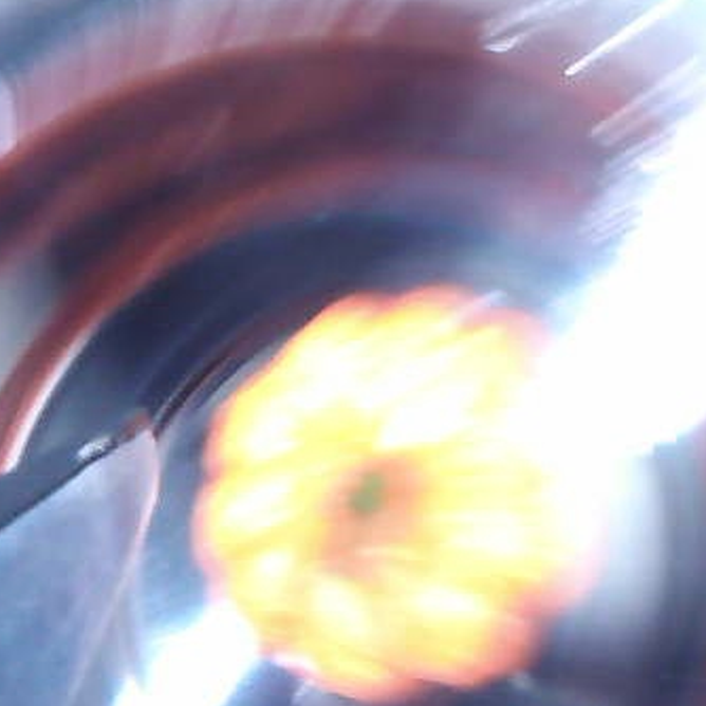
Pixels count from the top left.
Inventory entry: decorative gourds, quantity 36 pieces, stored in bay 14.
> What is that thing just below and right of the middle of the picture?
A yellow-orange pumpkin-like object
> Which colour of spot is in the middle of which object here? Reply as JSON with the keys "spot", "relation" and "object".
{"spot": "small green spot", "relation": "in the middle of", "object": "yellow-orange pumpkin-like object"}
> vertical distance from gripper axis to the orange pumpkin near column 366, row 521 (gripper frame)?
Down 3.9 cm
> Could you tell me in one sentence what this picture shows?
A blurry, overexposed close-up shows a bright yellow-orange, pumpkin-like object with a ribbed edge and a small green centre, in front of curved dark and reddish-brown shapes with strong white glare.
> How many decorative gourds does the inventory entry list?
36 pieces
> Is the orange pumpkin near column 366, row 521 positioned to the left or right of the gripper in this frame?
Left
